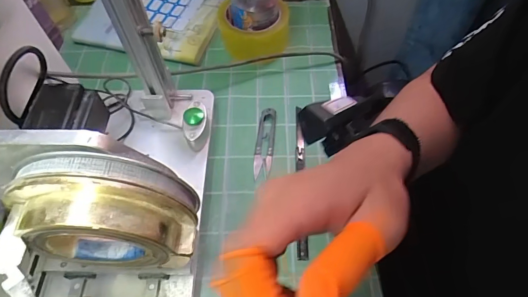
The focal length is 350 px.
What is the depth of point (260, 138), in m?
0.435
